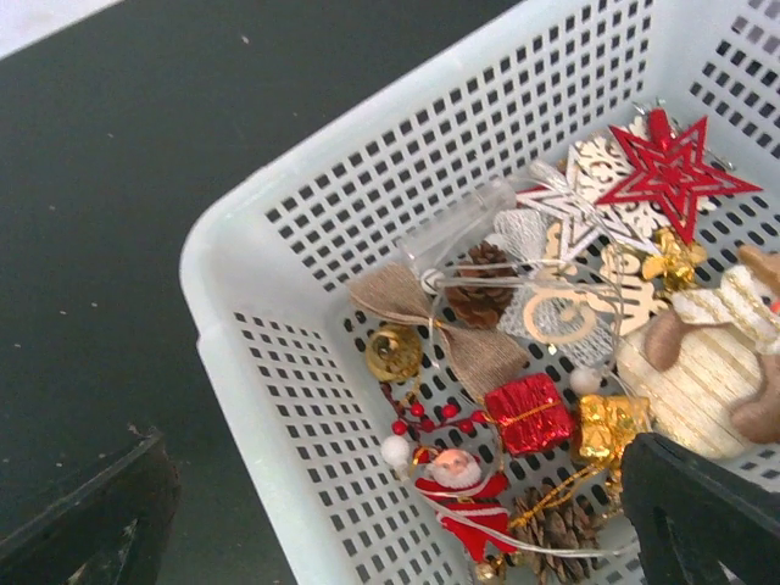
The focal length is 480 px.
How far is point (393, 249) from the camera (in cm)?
30.7
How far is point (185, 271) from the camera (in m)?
0.23
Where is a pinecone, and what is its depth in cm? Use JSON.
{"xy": [478, 305], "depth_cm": 27.0}
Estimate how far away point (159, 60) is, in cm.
45.0
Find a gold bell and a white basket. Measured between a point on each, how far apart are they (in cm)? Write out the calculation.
Gold bell: pixel (394, 352), depth ≈ 27.4 cm
White basket: pixel (553, 72), depth ≈ 27.3 cm
Gap across the image ≈ 18.6 cm
Depth gap = 27.4 − 27.3 = 0.1 cm
Total distance = √(gap across the image² + depth gap²) = √(18.6² + 0.1²) = 18.6 cm
